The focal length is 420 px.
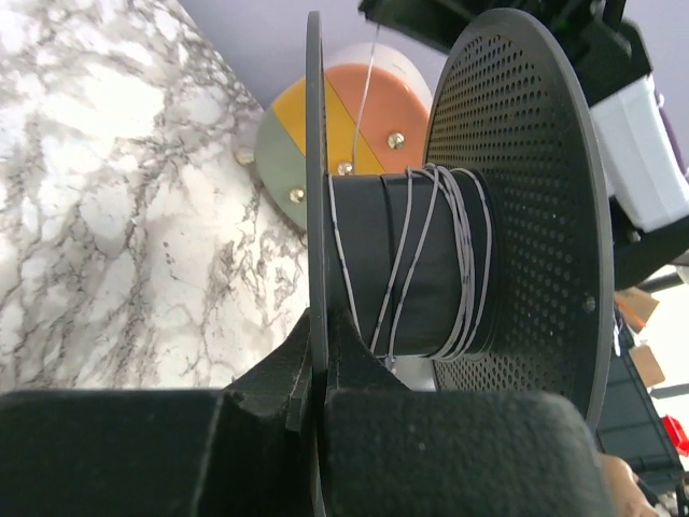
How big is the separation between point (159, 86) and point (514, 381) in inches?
20.85

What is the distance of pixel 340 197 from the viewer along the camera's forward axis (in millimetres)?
157

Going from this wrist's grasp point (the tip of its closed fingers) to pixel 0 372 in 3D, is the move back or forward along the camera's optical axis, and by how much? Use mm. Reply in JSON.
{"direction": "forward", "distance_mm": 122}

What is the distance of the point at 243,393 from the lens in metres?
0.074

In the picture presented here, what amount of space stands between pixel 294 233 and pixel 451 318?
0.513 m

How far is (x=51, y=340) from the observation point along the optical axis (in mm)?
303

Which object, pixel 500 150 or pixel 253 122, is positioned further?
pixel 253 122

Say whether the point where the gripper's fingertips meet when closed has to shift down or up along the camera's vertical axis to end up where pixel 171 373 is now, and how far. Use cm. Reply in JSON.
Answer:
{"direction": "down", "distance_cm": 7.9}

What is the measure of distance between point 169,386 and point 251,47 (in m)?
0.555

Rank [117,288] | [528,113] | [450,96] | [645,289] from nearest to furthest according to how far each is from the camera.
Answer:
[528,113] → [450,96] → [117,288] → [645,289]

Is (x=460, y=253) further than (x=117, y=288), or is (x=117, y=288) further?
(x=117, y=288)

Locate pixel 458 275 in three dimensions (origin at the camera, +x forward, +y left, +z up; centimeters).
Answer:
(15.0, -3.9, -0.4)

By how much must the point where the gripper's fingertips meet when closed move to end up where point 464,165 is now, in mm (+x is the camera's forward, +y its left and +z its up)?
(34, -57, 61)

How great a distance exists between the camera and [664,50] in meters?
0.625

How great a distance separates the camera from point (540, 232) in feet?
0.402

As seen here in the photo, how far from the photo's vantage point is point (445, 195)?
15.7cm

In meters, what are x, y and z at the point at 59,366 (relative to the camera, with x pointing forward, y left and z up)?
(0.302, 0.208, -0.074)

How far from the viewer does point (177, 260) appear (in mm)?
431

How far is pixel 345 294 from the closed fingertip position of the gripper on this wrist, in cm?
1.1

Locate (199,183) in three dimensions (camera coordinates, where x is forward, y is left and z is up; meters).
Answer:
(0.504, 0.178, 0.096)

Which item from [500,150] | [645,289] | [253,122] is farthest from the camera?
[645,289]

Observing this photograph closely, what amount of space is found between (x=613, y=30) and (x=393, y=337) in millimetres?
302

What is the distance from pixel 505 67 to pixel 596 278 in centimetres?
8.0

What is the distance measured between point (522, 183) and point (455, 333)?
5.8cm

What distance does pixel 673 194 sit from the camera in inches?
13.06

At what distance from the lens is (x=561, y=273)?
114 millimetres

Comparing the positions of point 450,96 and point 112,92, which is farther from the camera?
point 112,92
